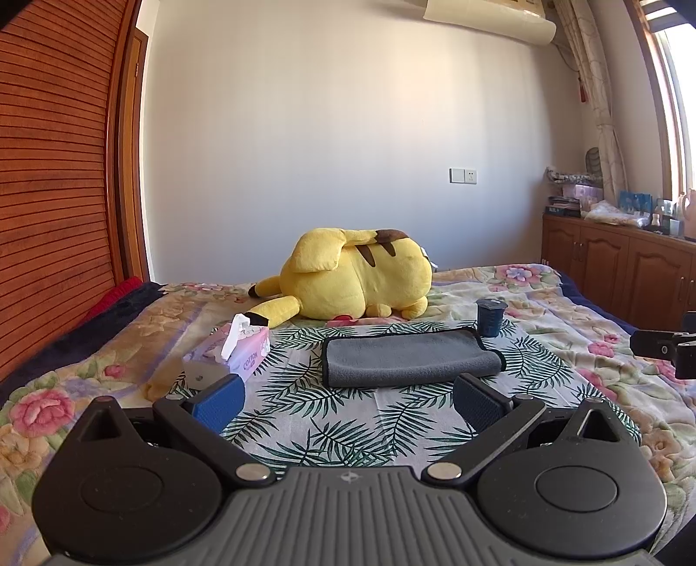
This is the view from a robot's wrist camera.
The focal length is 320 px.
Q1. From this vantage point, how far off is the yellow plush toy near (352, 274)? No need to be exact.
A1. The distance between the camera and the yellow plush toy near (352, 274) comes out to 77 cm.

Q2. how far apart the pink tissue box near (237, 355) and the leaf-print cloth near (348, 413)
No need to be exact.
A2. The real-world distance between the pink tissue box near (237, 355) and the leaf-print cloth near (348, 413) is approximately 18 cm.

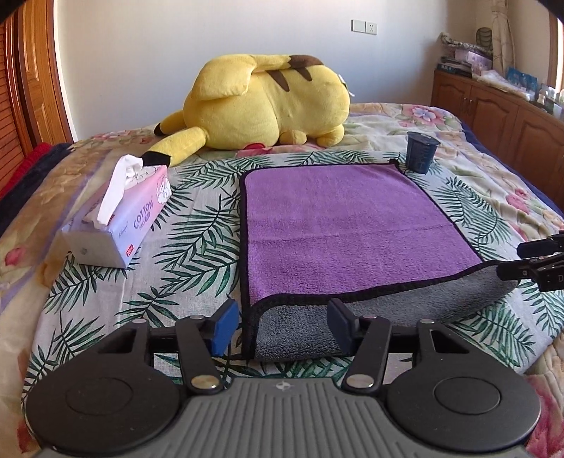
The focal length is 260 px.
Q3. From this vantage point, how far off is the yellow plush toy near (267, 102)? No need to be exact.
A3. The distance between the camera and the yellow plush toy near (267, 102) comes out to 50 cm.

Q4. how far apart the yellow plush toy near (267, 102) and the purple towel near (345, 226)
No need to be exact.
A4. The real-world distance between the yellow plush toy near (267, 102) and the purple towel near (345, 226) is approximately 36 cm.

